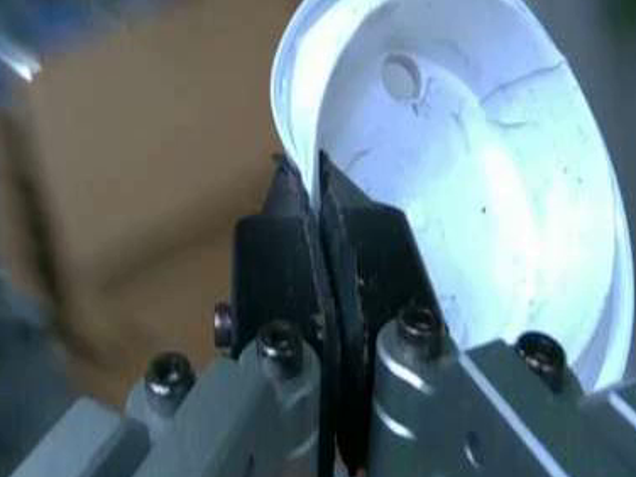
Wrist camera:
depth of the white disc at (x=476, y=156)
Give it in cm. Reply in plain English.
The camera sees the white disc at (x=476, y=156) at a depth of 18.6 cm.
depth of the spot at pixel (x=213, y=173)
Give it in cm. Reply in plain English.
The camera sees the spot at pixel (x=213, y=173) at a depth of 50.3 cm.
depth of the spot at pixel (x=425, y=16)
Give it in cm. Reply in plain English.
The camera sees the spot at pixel (x=425, y=16) at a depth of 17.0 cm.
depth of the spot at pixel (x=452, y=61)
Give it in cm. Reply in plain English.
The camera sees the spot at pixel (x=452, y=61) at a depth of 18.1 cm.
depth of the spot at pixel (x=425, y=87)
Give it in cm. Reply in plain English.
The camera sees the spot at pixel (x=425, y=87) at a depth of 18.3 cm.
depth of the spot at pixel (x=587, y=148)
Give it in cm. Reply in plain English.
The camera sees the spot at pixel (x=587, y=148) at a depth of 17.3 cm.
